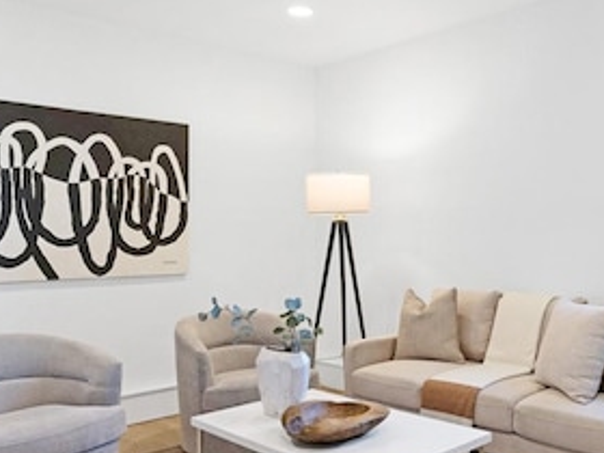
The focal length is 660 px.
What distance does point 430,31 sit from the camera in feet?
14.8

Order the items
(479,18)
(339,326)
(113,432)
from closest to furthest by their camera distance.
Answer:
(113,432)
(479,18)
(339,326)

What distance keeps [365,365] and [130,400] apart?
5.69 ft

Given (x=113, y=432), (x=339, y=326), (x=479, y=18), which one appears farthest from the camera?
(x=339, y=326)

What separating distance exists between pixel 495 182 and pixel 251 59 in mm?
2260

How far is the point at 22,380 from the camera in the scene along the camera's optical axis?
3571mm

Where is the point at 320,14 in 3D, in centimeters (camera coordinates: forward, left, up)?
(431, -15, 135)

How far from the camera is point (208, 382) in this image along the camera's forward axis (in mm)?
3733

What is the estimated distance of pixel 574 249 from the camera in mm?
3540

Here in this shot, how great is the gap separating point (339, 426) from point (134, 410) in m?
2.66

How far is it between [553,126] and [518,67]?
0.47 metres

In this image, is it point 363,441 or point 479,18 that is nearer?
point 363,441

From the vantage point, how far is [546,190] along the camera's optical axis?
12.2 feet

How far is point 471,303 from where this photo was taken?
3793 mm

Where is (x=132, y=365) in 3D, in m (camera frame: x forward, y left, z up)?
(4.77, 1.08, -0.94)

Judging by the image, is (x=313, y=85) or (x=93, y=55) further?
(x=313, y=85)

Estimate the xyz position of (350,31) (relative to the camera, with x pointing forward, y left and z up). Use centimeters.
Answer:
(462, -36, 134)

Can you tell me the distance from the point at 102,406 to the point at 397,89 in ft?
9.37

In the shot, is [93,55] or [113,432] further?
[93,55]

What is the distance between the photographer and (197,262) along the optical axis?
5011 millimetres

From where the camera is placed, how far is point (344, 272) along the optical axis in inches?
196

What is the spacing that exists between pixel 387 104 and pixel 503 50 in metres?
1.11

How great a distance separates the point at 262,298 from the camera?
5282 mm
